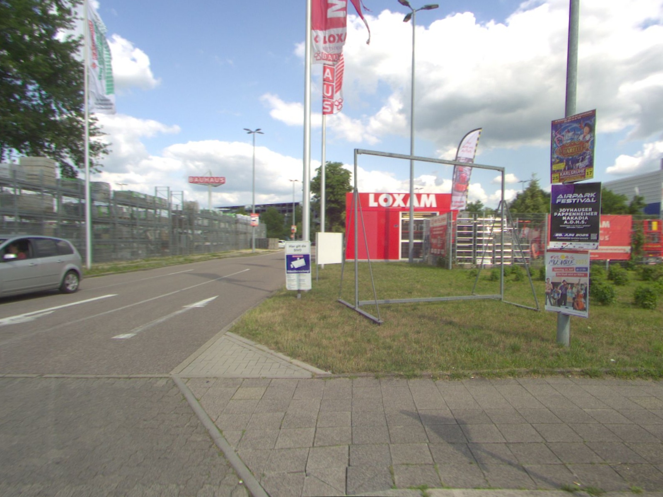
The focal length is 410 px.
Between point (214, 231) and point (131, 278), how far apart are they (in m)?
28.6

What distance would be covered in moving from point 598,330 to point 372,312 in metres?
3.76

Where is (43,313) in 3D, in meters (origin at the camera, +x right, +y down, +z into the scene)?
(-5.56, 1.21, 8.12)

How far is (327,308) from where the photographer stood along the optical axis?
8.05 meters

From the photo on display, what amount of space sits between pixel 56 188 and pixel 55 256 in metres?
11.8

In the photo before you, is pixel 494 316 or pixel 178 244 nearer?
pixel 494 316

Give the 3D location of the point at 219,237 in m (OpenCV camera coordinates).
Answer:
(-12.23, -1.18, 45.35)

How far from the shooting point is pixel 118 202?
25.3 meters

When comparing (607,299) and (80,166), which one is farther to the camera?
(80,166)

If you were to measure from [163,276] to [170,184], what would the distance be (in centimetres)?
2031

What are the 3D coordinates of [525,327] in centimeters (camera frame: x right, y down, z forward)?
(315, 123, 643)

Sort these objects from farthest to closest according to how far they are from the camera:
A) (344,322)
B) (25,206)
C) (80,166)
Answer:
(80,166)
(25,206)
(344,322)

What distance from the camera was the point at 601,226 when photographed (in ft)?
16.5

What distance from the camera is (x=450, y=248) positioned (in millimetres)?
16089

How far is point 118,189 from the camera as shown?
92.8 feet

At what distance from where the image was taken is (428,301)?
8883 millimetres

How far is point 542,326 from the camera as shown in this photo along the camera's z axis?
659cm

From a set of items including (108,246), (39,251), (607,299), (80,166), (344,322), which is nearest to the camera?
(344,322)

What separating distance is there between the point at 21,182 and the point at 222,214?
2769 cm

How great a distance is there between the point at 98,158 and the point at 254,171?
51.8ft

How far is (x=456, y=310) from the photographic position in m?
7.92

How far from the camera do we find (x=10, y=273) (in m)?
9.83

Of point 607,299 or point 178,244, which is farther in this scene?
point 178,244
